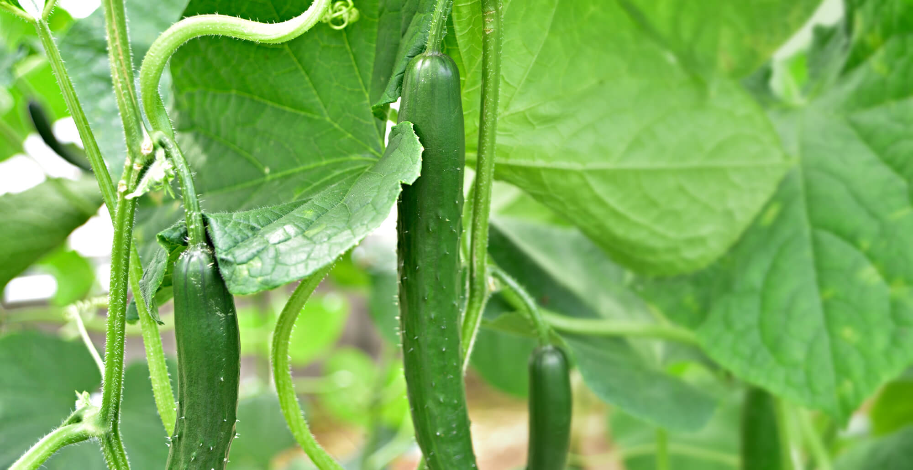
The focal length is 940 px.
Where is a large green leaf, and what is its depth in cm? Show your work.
Pixel: (302, 223)
Edges: (143, 292), (420, 166)
Apparent size = sqrt((420 - 143)**2 + (292 - 166)**2) = 304 px
Physical size ~ 13.7 cm
Distance from the camera = focal length * physical size / apparent size = 940 * 13.7 / 304 = 42.4 cm
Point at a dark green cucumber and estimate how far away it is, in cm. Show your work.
Pixel: (53, 140)
Edges: (28, 101), (86, 170)
Apparent size = sqrt((86 - 28)**2 + (170 - 101)**2) = 90 px
Physical size ~ 6.9 cm
Distance from the camera = focal length * physical size / apparent size = 940 * 6.9 / 90 = 72.1 cm
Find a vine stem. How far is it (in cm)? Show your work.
Pixel: (153, 351)
Edges: (131, 251), (171, 431)
Apparent size = sqrt((171 - 131)**2 + (431 - 251)**2) = 184 px
Physical size ~ 9.8 cm
Distance from the camera = focal length * physical size / apparent size = 940 * 9.8 / 184 = 50.1 cm
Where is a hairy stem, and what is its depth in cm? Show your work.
Pixel: (76, 115)
Edges: (2, 3), (111, 217)
Apparent size = sqrt((111 - 2)**2 + (217 - 3)**2) = 240 px
Physical size ~ 12.2 cm
Distance from the camera = focal length * physical size / apparent size = 940 * 12.2 / 240 = 47.8 cm
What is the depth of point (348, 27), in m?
0.54
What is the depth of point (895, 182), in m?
0.74
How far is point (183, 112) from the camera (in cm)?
59.2
